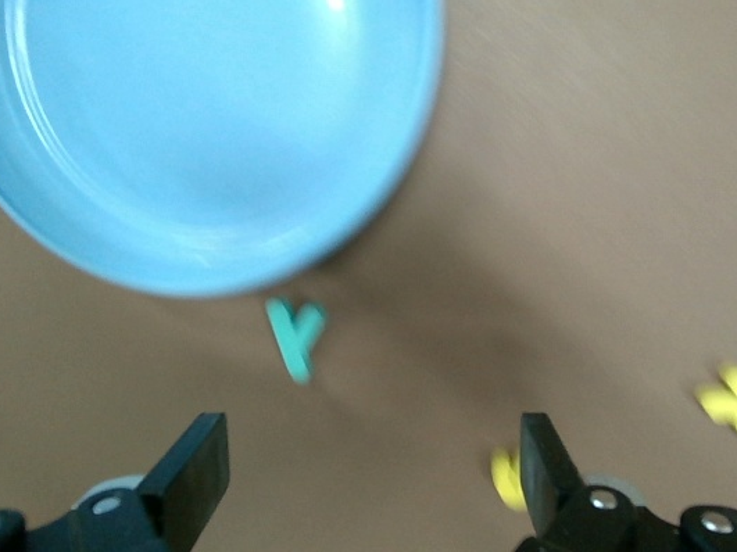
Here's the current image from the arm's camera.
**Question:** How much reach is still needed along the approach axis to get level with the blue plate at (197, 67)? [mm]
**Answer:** Roughly 62 mm.

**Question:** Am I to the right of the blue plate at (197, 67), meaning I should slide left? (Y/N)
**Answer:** Y

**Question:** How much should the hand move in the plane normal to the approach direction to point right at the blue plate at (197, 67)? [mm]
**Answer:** Left: 75 mm, up: 121 mm.

